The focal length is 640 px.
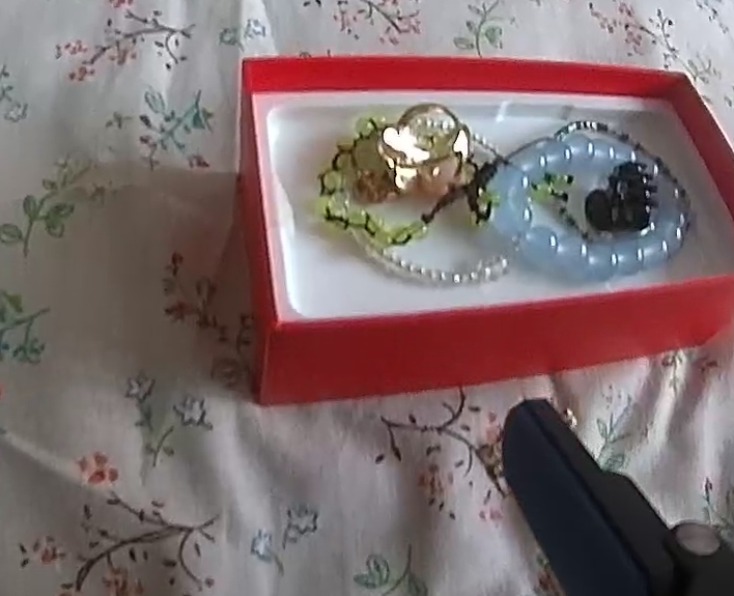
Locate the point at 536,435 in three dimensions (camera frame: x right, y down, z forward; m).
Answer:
(0.031, 0.024, 0.109)

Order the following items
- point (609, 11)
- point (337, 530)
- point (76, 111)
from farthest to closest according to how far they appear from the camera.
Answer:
point (609, 11) > point (76, 111) > point (337, 530)

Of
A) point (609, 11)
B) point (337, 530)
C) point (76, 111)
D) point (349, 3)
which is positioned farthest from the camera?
point (609, 11)

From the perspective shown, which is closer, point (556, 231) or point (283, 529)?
point (283, 529)

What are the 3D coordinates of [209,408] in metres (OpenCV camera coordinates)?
(-0.047, 0.034, 0.187)

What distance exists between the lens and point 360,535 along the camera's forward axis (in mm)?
186

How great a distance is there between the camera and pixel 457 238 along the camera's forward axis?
0.628ft

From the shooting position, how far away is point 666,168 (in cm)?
22.5

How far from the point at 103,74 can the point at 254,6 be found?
0.077 meters

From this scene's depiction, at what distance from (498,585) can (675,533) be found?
0.119 meters

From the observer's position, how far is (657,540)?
78 millimetres

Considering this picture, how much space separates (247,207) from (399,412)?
0.264 feet

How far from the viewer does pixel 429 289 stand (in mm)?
185

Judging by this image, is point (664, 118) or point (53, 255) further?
point (664, 118)

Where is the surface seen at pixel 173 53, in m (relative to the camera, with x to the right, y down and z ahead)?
(-0.080, -0.103, 0.246)

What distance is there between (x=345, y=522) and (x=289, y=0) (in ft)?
0.733

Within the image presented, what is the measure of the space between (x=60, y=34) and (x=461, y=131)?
176mm

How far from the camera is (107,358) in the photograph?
0.605ft

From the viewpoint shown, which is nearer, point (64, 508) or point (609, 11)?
point (64, 508)

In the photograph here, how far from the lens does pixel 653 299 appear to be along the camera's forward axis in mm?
176

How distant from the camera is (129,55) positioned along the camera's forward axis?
23.5 cm

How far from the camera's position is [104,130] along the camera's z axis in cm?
21.8

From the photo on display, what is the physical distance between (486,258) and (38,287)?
143mm
